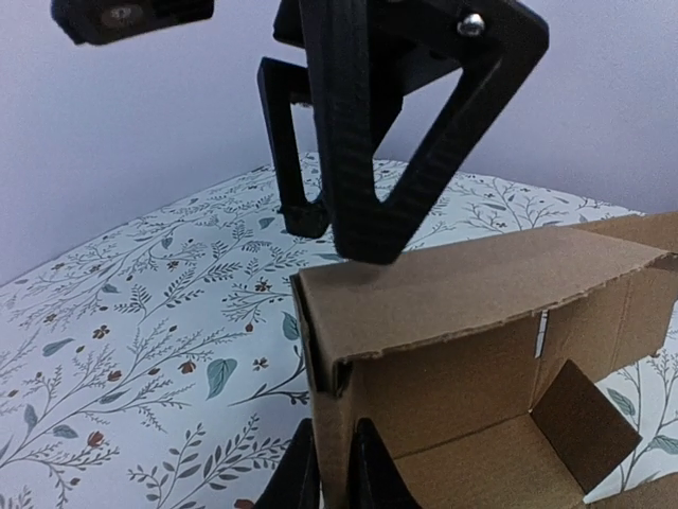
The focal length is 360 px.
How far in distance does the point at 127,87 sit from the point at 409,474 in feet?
1.72

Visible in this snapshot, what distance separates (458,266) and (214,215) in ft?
1.28

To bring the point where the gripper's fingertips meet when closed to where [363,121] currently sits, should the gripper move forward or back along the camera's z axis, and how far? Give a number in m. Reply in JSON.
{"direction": "back", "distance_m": 0.019}

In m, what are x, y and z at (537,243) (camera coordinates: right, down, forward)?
(0.073, -0.002, 0.118)

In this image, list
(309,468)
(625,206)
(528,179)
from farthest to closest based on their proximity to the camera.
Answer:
1. (528,179)
2. (625,206)
3. (309,468)

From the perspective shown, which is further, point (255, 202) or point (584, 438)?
point (255, 202)

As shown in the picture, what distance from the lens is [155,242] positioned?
387 millimetres

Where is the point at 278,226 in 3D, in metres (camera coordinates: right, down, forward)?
(-0.063, -0.024, 0.392)

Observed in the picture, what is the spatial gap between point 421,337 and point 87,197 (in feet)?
1.61

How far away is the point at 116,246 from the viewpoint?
389mm

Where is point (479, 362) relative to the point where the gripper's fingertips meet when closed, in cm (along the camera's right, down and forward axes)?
(5.9, -0.5, 4.5)

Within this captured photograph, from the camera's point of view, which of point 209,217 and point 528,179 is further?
point 528,179

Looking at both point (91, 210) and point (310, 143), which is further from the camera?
point (310, 143)

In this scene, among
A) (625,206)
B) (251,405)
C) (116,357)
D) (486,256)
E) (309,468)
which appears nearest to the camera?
(309,468)

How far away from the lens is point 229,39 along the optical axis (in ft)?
1.65

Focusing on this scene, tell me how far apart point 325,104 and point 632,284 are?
0.607 ft

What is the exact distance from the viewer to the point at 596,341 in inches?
5.99

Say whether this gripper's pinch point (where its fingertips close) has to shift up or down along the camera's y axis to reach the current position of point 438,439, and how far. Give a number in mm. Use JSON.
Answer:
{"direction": "down", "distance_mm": 35}

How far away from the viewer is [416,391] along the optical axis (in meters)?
0.14

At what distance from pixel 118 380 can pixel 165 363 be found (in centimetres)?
3.7

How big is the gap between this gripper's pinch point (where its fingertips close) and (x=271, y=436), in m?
0.09

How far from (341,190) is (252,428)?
149 millimetres

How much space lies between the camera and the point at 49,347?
22.8 cm

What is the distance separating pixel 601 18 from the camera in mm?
327

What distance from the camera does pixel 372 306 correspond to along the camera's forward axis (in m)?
0.09

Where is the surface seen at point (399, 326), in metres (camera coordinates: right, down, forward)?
(0.014, 0.016, 0.075)

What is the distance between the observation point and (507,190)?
1.439 ft
